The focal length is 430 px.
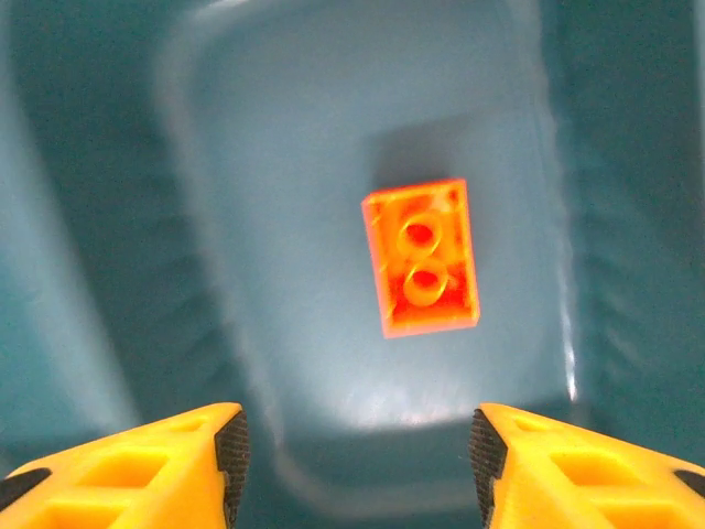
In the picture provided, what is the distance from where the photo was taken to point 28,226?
189 mm

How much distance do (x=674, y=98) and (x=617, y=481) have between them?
0.092m

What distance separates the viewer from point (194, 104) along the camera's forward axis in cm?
16.2

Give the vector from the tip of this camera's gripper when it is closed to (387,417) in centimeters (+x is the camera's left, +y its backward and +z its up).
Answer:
(-1.3, -9.7, -3.4)

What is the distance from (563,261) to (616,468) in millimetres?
109

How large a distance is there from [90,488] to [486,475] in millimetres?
68

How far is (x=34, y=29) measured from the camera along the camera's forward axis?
14.7 cm

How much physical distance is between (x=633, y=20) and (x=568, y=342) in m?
0.114

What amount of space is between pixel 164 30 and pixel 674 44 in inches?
6.04

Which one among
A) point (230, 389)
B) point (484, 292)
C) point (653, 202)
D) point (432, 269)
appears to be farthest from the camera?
point (230, 389)

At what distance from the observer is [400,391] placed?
186 mm

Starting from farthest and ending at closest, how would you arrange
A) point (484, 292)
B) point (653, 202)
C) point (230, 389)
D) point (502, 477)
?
1. point (230, 389)
2. point (484, 292)
3. point (653, 202)
4. point (502, 477)

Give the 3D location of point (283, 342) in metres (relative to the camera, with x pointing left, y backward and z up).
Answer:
(0.032, -0.186, -0.035)

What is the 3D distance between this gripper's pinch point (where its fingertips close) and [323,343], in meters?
0.092

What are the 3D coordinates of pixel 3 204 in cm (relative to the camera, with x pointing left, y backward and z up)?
(15.6, -18.8, 2.5)

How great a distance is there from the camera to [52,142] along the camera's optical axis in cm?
17.4

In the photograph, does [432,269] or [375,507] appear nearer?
[432,269]

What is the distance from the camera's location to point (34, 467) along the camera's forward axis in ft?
0.209

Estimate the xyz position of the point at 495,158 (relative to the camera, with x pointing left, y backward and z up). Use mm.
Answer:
(-51, -158, 38)

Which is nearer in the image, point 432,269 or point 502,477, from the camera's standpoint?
point 502,477

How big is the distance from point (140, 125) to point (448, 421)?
0.578 feet

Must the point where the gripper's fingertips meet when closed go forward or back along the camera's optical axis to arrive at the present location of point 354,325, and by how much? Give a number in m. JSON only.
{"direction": "forward", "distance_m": 0.088}

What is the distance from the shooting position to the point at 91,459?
6.6 centimetres

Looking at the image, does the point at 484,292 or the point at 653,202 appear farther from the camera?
the point at 484,292

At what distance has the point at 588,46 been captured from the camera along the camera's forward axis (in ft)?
0.436

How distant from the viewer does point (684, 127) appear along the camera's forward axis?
0.104 metres

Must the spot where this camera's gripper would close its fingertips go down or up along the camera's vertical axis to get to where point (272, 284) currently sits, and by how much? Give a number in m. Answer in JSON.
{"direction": "up", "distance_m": 0.025}
